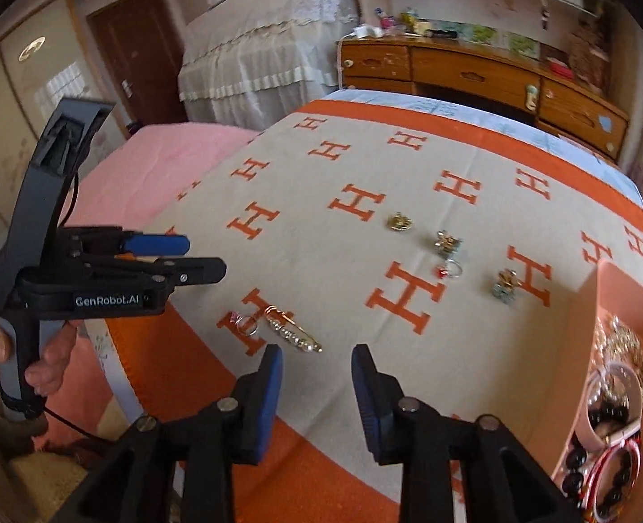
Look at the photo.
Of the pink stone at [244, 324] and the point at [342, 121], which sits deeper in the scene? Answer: point at [342, 121]
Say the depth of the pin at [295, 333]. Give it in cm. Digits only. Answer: 18.8
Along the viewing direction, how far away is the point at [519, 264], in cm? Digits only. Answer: 18.6
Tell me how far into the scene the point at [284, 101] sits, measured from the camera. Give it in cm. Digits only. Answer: 125.5
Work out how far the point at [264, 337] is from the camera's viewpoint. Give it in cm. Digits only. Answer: 19.1
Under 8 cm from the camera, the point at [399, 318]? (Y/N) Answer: N
